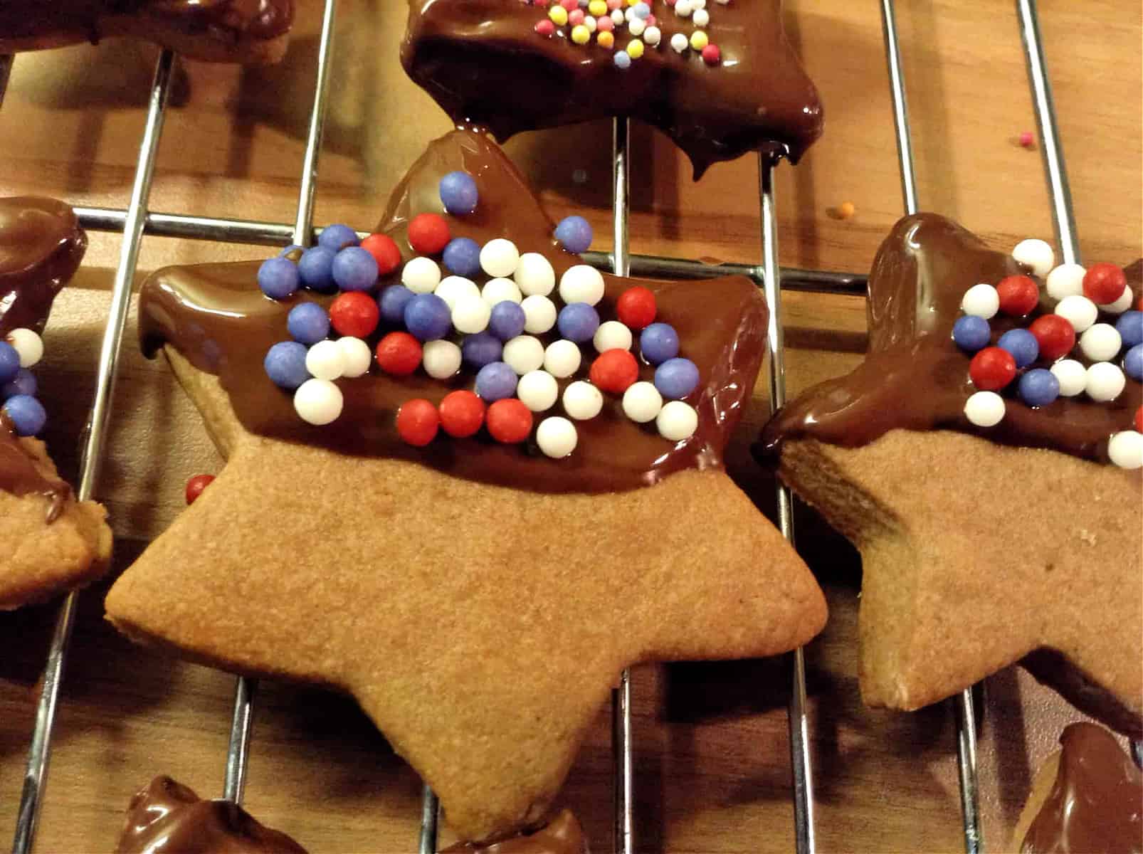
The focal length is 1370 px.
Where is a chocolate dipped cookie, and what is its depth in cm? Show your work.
Location: (467, 479)
Edge pixels: (146, 348), (820, 622)
Size in the image = sqrt((820 - 146)^2 + (622 - 348)^2) = 728 px
True size: about 6.0 cm
Distance from the camera = focal length * true size / size in the image = 1370 * 6.0 / 728 = 11.3 cm
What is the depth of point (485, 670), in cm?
10.9
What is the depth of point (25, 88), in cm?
14.3
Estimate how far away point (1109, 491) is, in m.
0.122
